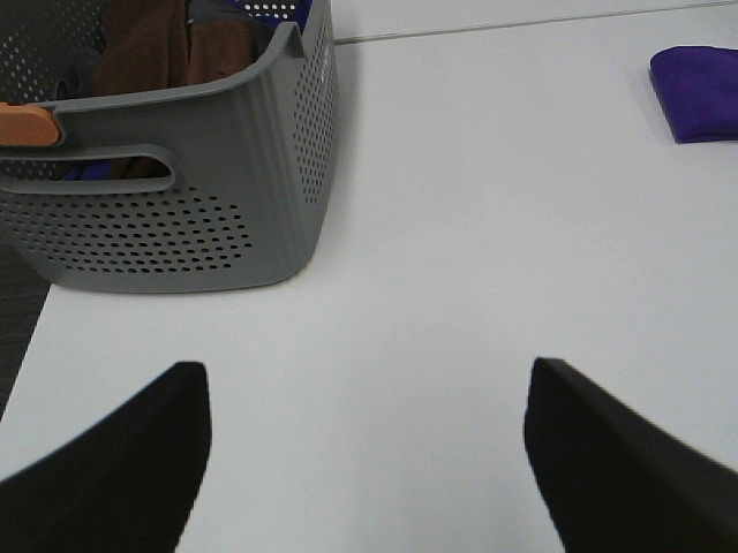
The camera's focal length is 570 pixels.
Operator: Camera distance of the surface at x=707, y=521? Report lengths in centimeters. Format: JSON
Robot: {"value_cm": 6.5}
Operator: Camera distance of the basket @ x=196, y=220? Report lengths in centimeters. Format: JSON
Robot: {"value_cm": 38.9}
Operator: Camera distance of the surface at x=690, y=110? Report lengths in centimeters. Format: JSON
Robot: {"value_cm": 53.9}
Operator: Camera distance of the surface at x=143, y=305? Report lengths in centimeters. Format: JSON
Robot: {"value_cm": 46.0}
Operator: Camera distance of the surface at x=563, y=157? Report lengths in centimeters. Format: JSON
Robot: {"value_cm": 53.0}
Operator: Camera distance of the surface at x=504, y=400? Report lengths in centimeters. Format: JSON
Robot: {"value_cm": 37.8}
